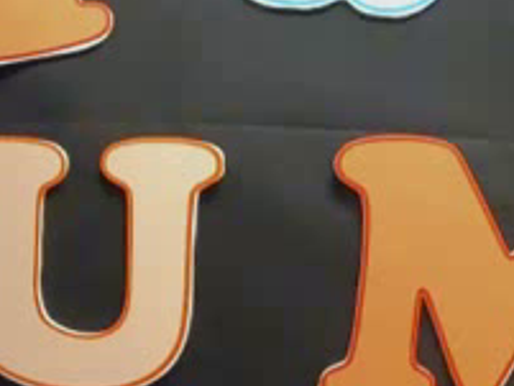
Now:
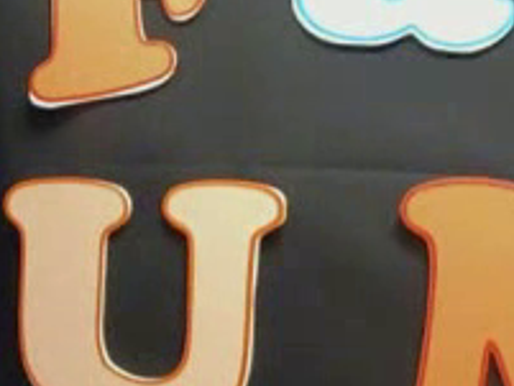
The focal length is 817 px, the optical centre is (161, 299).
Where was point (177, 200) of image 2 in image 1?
[115, 157]
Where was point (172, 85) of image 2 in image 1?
[107, 45]
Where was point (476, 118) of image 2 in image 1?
[405, 80]
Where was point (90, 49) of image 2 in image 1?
[25, 10]
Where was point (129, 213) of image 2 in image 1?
[66, 170]
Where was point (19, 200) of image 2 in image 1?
out of view
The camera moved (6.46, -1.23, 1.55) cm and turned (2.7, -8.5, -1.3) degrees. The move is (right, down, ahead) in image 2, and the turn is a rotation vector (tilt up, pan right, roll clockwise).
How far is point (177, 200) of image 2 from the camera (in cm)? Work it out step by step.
Same point in image 1: (115, 157)
Lens distortion: too large to triangulate
Estimated depth ~ 88.6 cm
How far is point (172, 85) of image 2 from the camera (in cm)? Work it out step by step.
Same point in image 1: (107, 45)
Lens distortion: too large to triangulate
Estimated depth ~ 89.2 cm
